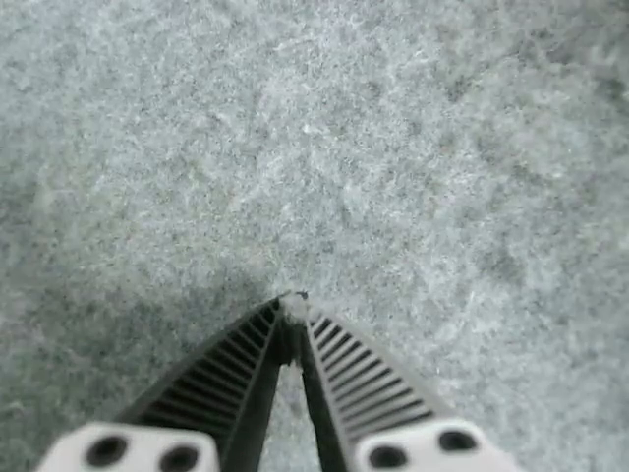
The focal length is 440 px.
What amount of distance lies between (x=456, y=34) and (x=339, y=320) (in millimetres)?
105

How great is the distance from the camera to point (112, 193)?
5.80 inches

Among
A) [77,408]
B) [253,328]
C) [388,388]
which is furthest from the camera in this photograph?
[77,408]

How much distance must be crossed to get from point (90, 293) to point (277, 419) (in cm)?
7.1

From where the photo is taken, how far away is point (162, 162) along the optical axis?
14.8cm

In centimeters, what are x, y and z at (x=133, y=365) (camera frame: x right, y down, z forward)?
(-5.6, 4.0, 13.8)

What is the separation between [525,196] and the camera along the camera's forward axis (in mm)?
138

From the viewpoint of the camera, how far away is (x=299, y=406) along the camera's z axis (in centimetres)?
13.4

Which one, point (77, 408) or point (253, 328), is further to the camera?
point (77, 408)

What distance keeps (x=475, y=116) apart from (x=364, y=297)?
0.069 m

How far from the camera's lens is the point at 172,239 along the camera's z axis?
14.4cm

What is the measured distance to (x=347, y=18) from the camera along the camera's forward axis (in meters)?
0.153

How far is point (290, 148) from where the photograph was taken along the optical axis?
0.147 meters

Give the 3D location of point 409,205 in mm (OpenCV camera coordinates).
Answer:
(30, -10, 141)

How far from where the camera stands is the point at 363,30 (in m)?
0.152

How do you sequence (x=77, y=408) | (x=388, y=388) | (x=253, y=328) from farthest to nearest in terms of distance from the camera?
(x=77, y=408) > (x=253, y=328) > (x=388, y=388)

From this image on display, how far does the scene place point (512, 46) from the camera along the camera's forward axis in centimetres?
14.6

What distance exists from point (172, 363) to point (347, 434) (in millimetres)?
78

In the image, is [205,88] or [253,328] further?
[205,88]

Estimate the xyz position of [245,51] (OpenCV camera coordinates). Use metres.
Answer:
(-0.024, -0.064, 0.153)

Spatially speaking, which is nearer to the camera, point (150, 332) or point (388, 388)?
point (388, 388)

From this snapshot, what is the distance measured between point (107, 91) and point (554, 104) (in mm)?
149

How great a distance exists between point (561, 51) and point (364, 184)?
7.7 centimetres
